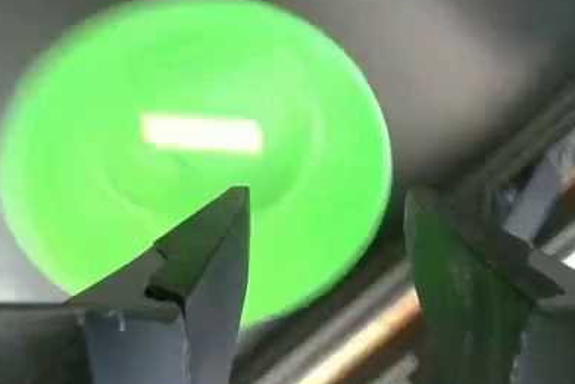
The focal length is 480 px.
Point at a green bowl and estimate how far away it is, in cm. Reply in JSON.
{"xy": [193, 97], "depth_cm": 19.2}
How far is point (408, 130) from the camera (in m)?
0.215
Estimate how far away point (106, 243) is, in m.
0.203
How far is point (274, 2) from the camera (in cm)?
18.4
